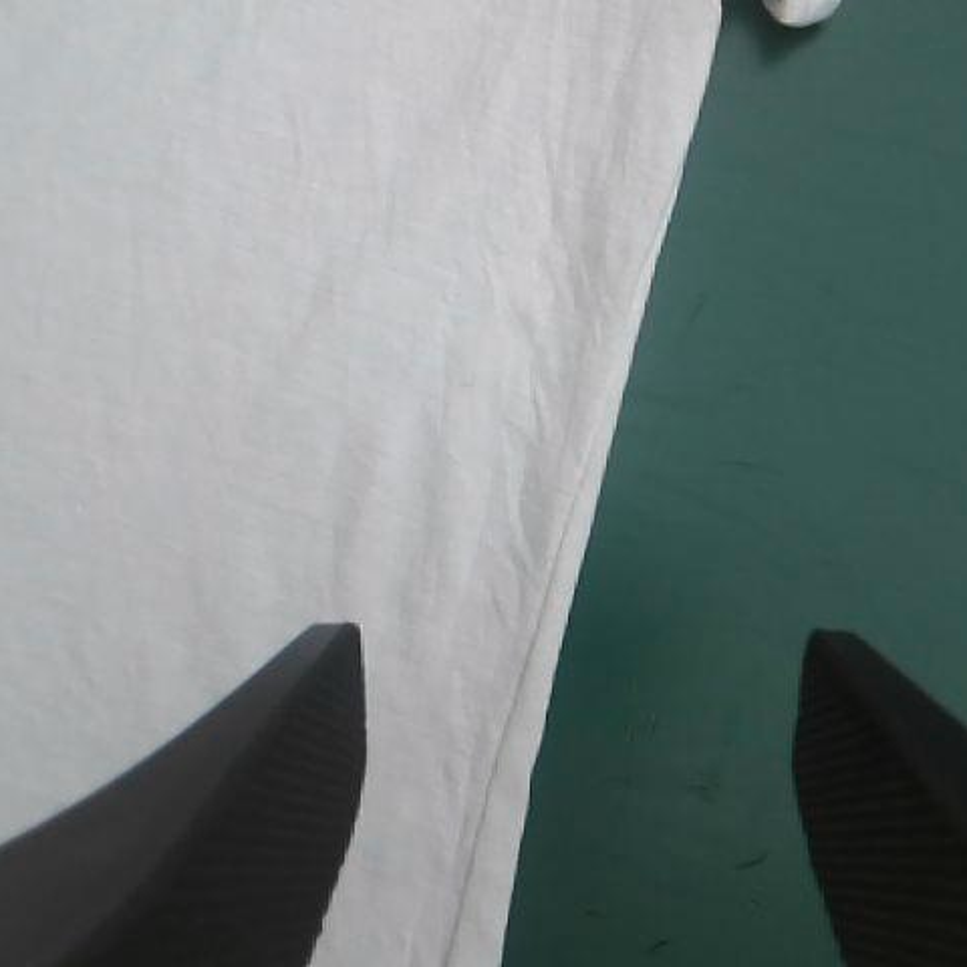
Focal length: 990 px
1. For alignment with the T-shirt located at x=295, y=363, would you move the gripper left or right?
left
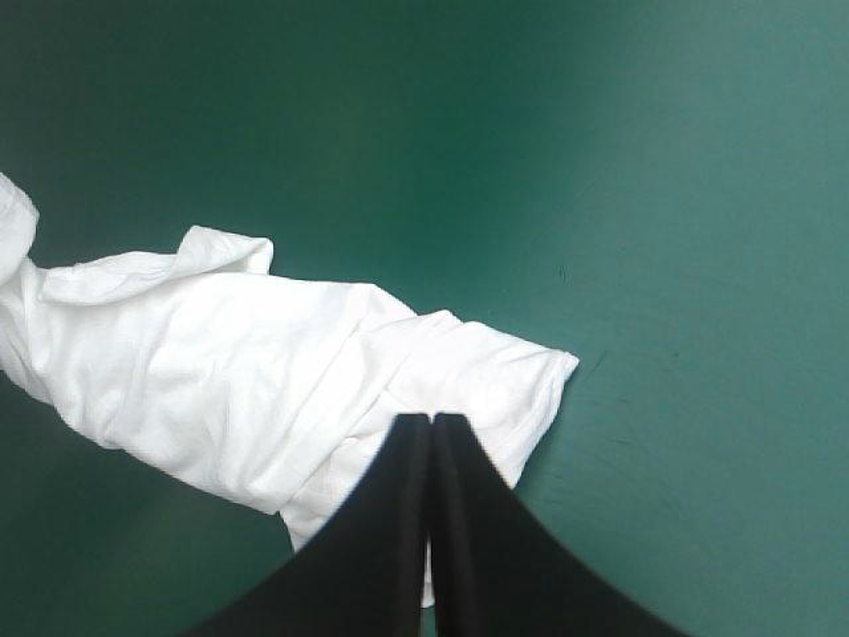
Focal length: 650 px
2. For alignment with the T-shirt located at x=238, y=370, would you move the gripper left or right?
left
